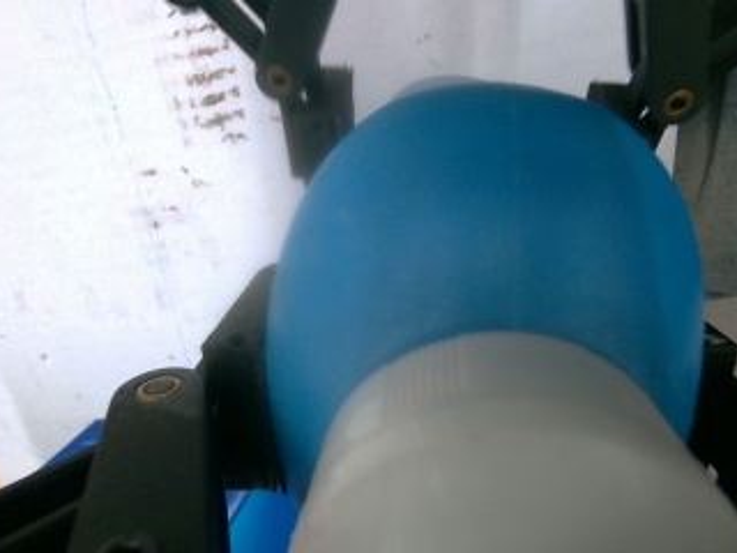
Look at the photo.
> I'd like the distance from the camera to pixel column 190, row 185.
Its depth is about 29.9 cm.
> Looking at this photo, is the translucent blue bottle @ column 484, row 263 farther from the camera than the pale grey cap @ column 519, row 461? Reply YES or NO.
YES
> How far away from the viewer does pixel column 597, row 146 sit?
It's about 7.7 cm away.
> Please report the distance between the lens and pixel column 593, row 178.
Depth: 7.5 cm.
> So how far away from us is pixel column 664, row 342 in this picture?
Maybe 7.3 cm.
